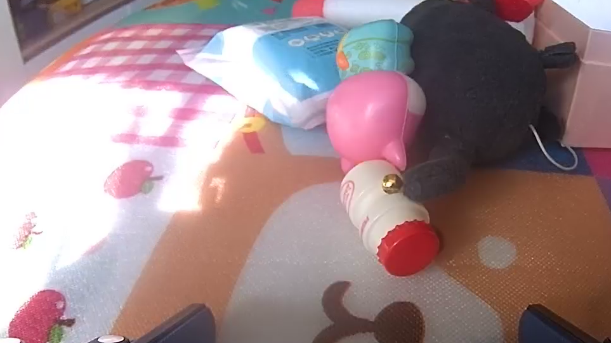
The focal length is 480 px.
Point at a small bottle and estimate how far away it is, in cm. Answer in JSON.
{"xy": [394, 228], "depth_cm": 16.1}
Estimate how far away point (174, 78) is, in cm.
30.3
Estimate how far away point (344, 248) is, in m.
0.18
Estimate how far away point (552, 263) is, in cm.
17.7
